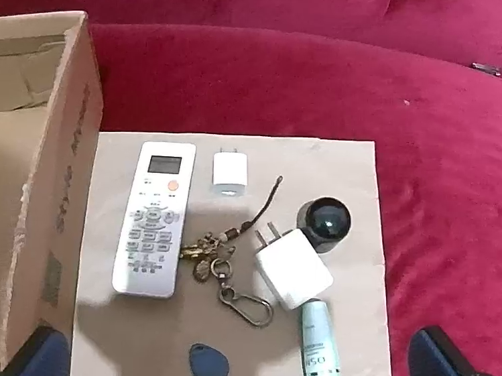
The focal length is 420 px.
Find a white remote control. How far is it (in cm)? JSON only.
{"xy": [156, 237], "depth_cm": 30.6}
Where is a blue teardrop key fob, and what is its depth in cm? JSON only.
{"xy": [208, 366], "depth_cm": 28.6}
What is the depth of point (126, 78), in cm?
39.9
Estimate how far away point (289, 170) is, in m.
0.363
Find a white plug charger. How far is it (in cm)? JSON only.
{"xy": [293, 267], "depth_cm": 30.6}
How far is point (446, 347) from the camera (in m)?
0.092
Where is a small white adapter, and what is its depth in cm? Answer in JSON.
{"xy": [230, 175], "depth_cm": 33.2}
